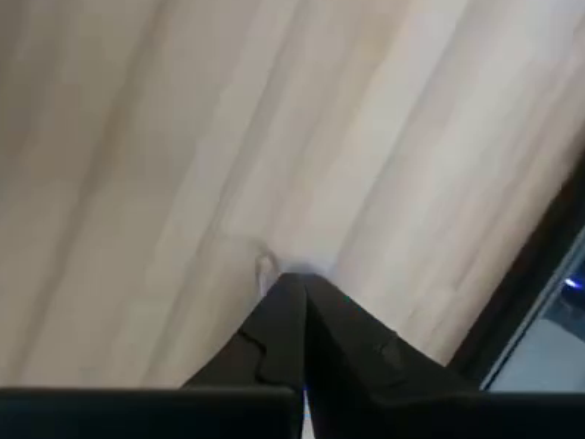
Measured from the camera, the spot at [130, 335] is 13.3 cm away.
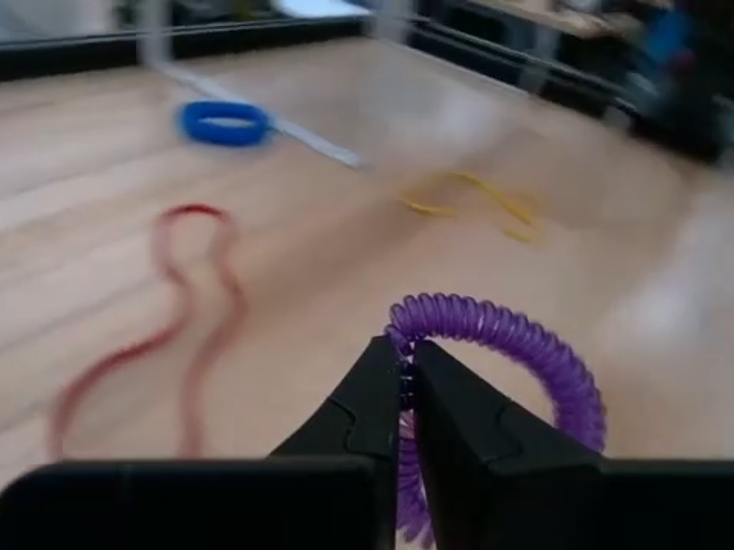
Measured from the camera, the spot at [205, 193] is 25.9 cm away.
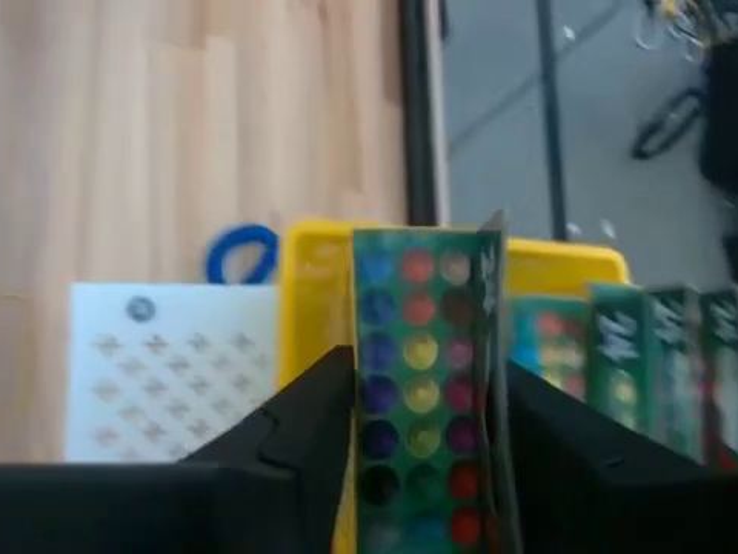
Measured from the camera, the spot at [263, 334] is 20.2 cm away.
